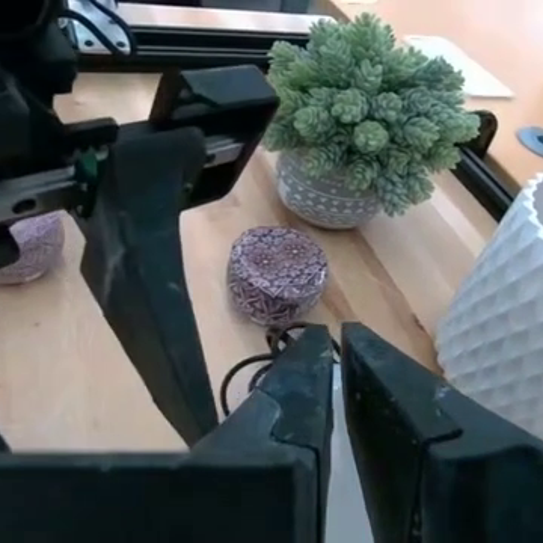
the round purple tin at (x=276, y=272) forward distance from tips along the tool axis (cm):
17.0
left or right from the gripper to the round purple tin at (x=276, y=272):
left
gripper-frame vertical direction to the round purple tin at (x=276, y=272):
down
